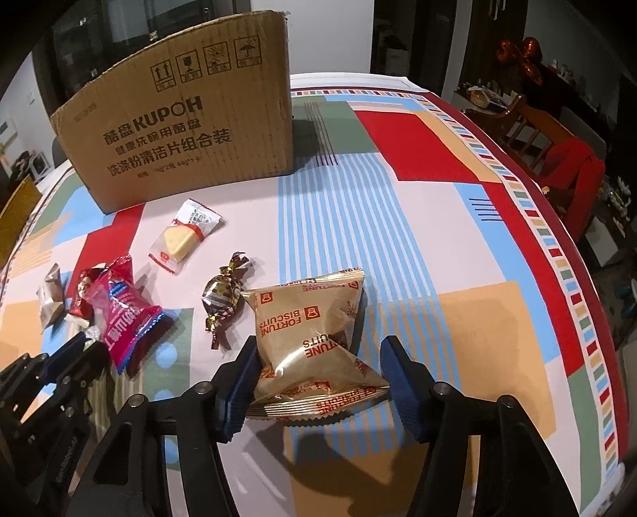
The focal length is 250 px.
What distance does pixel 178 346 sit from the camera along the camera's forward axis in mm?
130

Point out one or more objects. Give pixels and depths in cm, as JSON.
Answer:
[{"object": "table", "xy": [458, 223], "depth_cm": 18.0}]

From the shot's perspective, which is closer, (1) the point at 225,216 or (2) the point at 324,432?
(2) the point at 324,432

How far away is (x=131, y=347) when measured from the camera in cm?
11.4

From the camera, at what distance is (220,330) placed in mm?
136

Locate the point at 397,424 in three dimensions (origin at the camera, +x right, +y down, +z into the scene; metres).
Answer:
(0.040, 0.080, 0.108)

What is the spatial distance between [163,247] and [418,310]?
0.187m

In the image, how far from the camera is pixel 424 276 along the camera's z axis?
0.154 metres

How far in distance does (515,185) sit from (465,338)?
21.9cm

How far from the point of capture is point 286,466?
9.7 centimetres

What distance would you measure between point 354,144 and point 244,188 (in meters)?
0.129

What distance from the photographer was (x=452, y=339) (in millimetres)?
131

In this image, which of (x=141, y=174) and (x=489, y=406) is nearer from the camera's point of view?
(x=489, y=406)

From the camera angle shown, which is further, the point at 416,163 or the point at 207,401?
the point at 416,163

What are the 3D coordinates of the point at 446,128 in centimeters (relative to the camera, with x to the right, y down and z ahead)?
(18.4, -21.6, 28.4)

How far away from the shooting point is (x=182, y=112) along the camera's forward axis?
0.434ft

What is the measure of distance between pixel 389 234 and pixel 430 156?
13.9cm

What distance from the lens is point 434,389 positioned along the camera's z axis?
0.234 ft
